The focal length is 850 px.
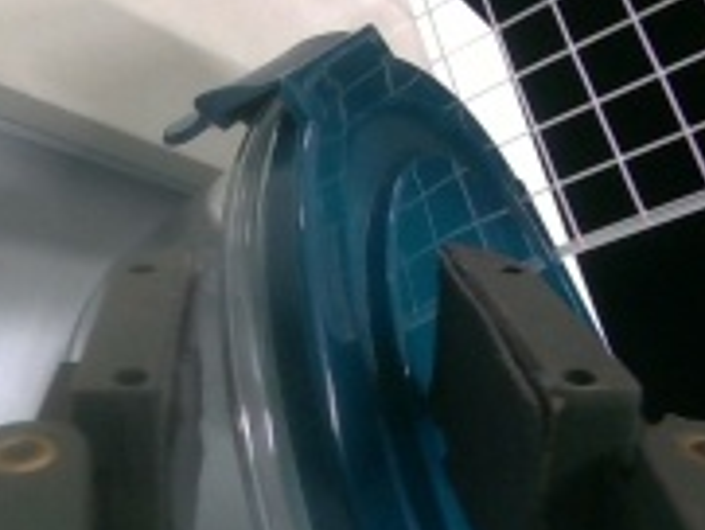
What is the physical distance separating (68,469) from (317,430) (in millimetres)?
33

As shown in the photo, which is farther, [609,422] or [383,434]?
[383,434]

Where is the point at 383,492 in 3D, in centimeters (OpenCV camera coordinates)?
(0.3, 2.5, 9.4)

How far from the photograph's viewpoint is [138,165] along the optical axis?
18.3 centimetres

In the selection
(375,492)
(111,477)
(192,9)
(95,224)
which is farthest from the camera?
(192,9)

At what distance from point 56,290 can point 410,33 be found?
266 millimetres

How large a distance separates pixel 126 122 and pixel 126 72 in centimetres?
1.4

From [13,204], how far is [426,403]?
8.8cm

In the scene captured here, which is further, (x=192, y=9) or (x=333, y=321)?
(x=192, y=9)

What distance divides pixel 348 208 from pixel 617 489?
63 millimetres

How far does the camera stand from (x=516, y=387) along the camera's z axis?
0.083 m

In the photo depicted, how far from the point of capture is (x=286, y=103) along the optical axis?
0.440 feet

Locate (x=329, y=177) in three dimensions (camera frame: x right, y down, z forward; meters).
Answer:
(-0.004, -0.013, 0.125)

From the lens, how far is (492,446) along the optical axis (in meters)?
0.089

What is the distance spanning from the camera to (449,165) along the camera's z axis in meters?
0.191

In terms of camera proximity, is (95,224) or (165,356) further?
(95,224)

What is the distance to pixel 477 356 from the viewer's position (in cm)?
9.2

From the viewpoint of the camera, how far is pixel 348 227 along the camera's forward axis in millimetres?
124

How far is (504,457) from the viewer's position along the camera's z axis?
86mm

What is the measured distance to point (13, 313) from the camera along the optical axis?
0.143 metres

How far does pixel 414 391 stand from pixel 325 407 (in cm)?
2.1

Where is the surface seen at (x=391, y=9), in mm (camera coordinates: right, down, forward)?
(16, -110, 369)

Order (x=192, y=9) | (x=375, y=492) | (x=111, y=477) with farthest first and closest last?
(x=192, y=9)
(x=375, y=492)
(x=111, y=477)
